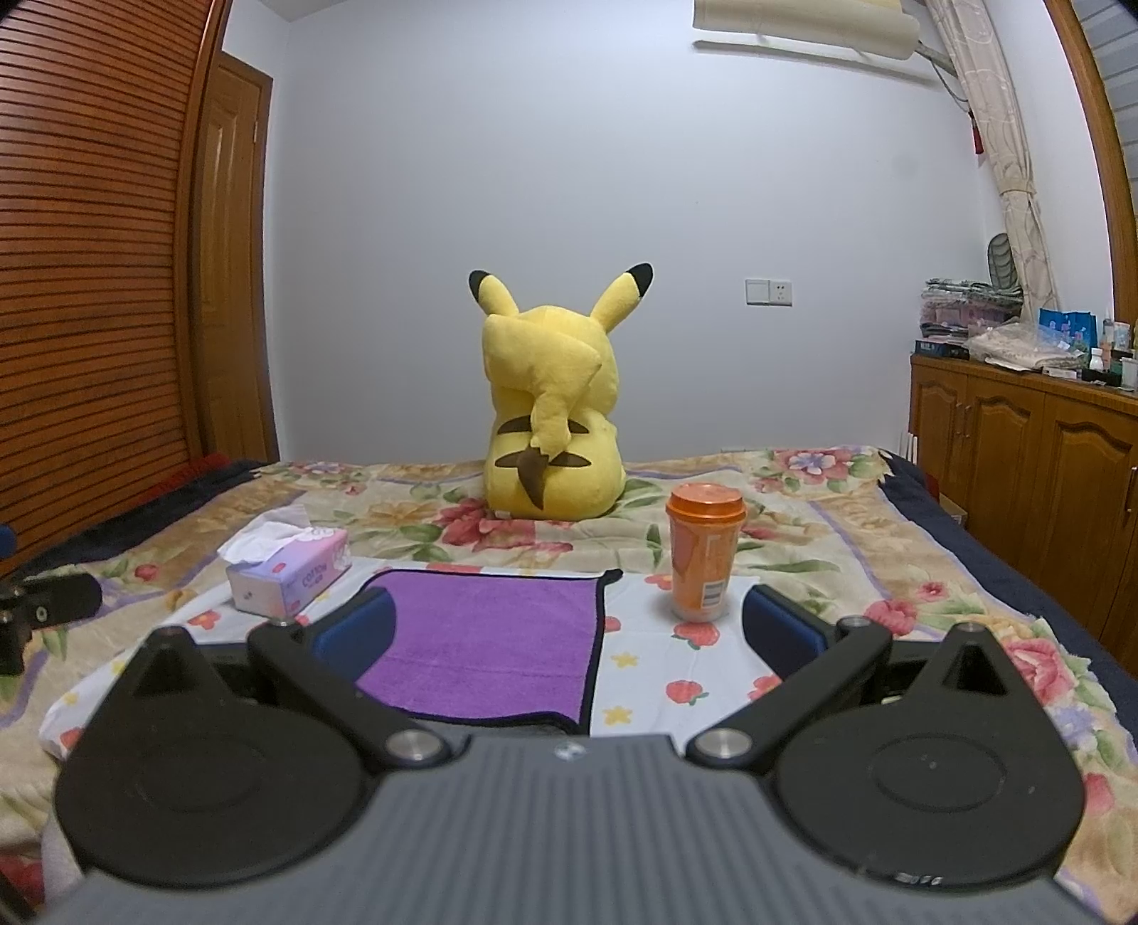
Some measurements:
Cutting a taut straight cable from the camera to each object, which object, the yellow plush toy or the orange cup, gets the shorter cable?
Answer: the orange cup
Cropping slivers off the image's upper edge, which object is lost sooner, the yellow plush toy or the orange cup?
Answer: the yellow plush toy
